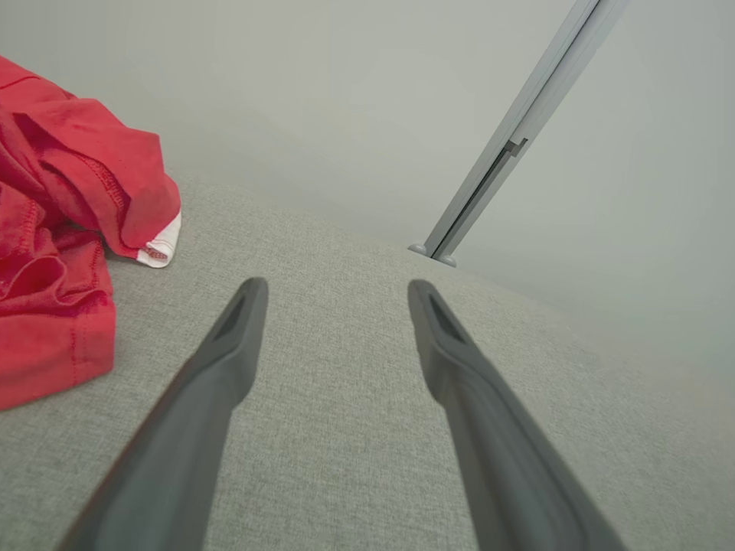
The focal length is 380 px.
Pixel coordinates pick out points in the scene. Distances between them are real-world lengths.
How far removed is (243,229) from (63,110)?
15.7 centimetres

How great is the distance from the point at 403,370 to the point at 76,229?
240mm

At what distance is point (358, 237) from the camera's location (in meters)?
0.420

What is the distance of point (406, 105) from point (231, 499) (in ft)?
2.017

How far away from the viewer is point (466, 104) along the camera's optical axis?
0.624 m

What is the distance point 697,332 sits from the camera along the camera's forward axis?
885mm

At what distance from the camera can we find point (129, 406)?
178 mm

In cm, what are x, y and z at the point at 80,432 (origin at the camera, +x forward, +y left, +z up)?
(16.1, 13.1, -7.2)

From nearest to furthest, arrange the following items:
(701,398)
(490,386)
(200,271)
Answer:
(490,386) → (200,271) → (701,398)

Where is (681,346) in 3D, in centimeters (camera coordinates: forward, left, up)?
(91.1, -75.5, -17.1)

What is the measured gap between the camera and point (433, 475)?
0.220 meters

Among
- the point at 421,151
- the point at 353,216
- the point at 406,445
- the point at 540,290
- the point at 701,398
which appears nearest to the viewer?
the point at 406,445

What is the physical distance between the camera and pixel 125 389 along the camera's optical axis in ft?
0.598

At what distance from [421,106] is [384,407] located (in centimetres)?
54.1

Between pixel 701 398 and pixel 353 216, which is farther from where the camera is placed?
pixel 353 216

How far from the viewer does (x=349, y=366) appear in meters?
0.255

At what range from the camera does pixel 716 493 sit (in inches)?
12.73

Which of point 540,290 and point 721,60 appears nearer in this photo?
point 721,60

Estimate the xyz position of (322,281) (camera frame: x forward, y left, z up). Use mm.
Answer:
(318, 39, -5)

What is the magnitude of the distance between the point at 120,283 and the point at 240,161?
50.9cm

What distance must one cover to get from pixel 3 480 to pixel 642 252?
963 millimetres

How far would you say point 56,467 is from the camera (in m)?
0.148

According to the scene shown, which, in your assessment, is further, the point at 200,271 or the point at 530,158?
the point at 530,158
